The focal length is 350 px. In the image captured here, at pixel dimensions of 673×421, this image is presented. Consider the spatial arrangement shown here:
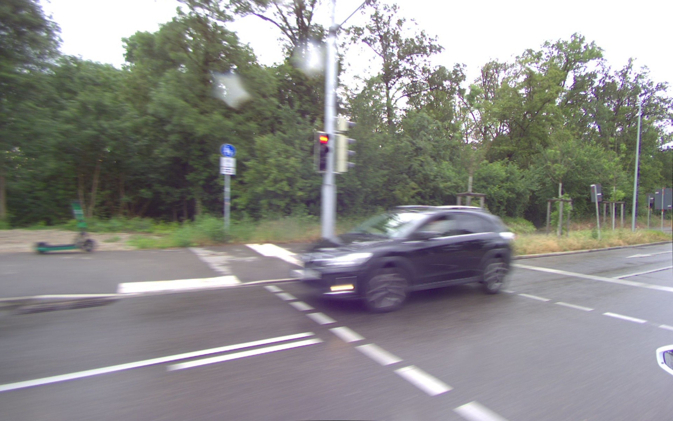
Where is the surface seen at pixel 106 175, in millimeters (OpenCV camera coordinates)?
(-11028, -1710, 16376)

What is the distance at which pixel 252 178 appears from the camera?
1461 centimetres

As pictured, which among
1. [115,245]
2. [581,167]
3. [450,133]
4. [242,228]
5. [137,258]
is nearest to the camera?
[137,258]

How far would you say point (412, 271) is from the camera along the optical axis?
5.43m

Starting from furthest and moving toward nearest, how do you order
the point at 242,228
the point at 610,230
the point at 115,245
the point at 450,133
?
the point at 610,230 → the point at 242,228 → the point at 450,133 → the point at 115,245

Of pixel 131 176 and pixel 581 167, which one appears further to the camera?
pixel 581 167

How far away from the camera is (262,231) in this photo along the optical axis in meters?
12.2

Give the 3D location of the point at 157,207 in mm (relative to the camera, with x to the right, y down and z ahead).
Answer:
(-10632, -331, 20202)

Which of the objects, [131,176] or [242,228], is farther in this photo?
[131,176]

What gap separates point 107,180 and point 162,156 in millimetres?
4354

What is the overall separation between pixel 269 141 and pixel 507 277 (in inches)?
429

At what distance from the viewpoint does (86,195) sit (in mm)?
15945

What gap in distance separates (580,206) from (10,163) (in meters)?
38.2

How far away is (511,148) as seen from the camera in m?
31.8

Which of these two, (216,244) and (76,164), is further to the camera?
(76,164)

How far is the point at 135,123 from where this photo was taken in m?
16.3

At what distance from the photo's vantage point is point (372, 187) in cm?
1858

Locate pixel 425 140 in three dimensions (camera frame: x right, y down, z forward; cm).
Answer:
(530, -427, 2108)

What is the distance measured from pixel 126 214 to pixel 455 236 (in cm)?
1583

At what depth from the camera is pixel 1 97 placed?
13.0 metres

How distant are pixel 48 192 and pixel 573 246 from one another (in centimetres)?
2225

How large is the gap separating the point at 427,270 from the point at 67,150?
57.4ft

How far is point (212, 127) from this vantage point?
14424 mm
